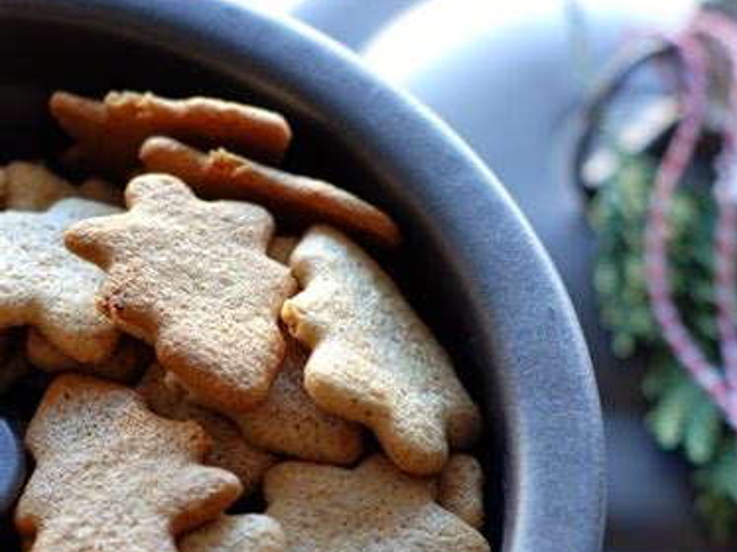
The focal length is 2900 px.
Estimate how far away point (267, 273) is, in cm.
65.2
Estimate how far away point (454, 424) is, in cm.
65.6
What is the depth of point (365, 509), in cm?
64.6
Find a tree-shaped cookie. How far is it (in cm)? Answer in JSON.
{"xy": [268, 190], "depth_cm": 66.2}
